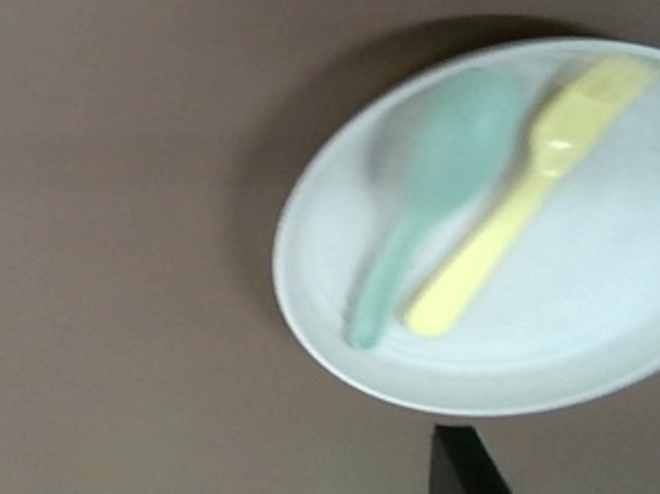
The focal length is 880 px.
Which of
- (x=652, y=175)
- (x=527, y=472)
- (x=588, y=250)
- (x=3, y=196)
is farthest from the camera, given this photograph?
(x=527, y=472)

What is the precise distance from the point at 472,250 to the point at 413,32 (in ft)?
0.340

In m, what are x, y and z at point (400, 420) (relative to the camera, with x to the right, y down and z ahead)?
(0.035, 0.088, 0.471)

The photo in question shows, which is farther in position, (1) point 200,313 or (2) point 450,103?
(1) point 200,313

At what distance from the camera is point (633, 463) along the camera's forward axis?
512mm

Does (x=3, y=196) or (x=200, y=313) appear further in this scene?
(x=200, y=313)

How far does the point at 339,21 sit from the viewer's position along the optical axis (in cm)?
31.4

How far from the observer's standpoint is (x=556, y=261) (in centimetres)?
40.1

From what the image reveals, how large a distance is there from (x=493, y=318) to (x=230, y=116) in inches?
6.38

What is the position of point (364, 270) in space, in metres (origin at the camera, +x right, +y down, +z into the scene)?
(0.014, 0.010, 0.392)

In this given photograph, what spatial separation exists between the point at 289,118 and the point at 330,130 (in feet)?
0.057

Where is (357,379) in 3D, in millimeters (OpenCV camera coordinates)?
(11, 59, 409)

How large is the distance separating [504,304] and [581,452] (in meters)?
0.131

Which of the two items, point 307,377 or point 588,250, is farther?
point 307,377

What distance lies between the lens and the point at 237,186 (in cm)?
36.0

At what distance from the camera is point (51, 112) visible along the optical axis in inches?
12.83

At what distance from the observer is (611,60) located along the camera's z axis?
0.330 meters

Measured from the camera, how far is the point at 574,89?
1.095ft

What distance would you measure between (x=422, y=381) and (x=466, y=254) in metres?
0.075

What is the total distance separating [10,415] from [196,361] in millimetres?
103

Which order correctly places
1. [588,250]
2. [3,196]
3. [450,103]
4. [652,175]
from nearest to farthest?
[450,103], [3,196], [652,175], [588,250]

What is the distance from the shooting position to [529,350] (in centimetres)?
43.2

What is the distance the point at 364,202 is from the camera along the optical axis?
1.206ft
